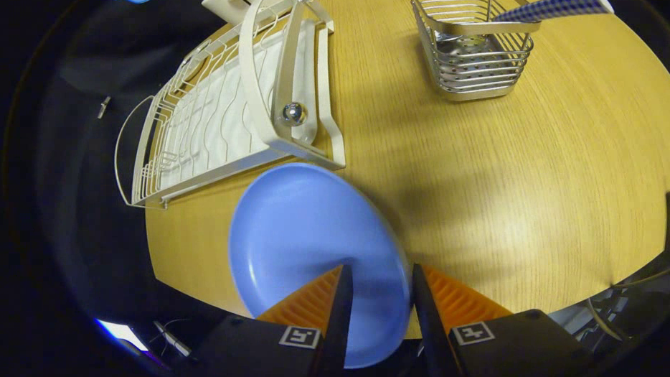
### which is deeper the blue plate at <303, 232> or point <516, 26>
The blue plate at <303, 232>.

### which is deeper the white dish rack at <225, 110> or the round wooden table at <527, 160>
The white dish rack.

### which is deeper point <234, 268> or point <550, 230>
Point <234, 268>.

